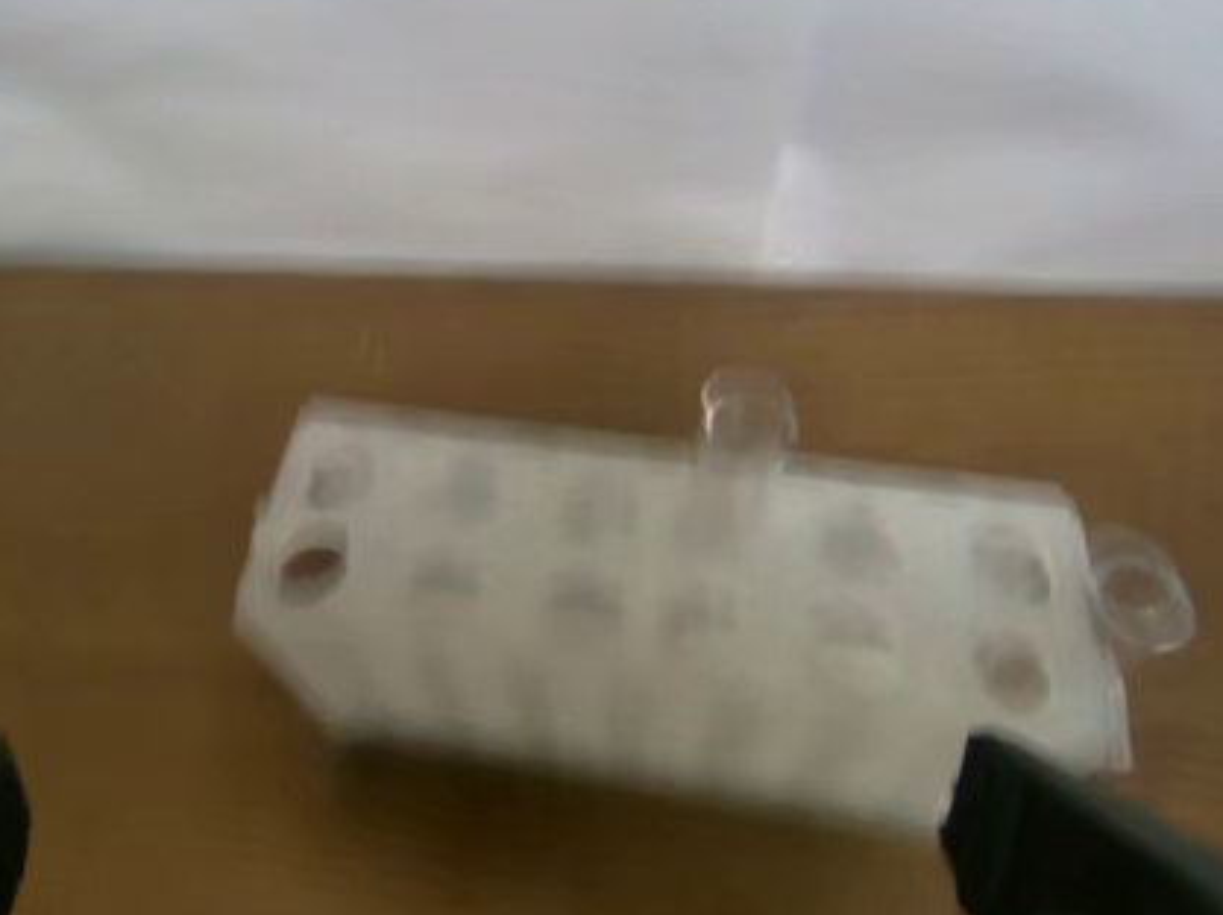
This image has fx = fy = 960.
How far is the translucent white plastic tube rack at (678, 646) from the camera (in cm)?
20.4
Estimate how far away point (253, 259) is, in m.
0.40
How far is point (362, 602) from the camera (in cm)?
21.6
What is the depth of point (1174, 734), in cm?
26.4
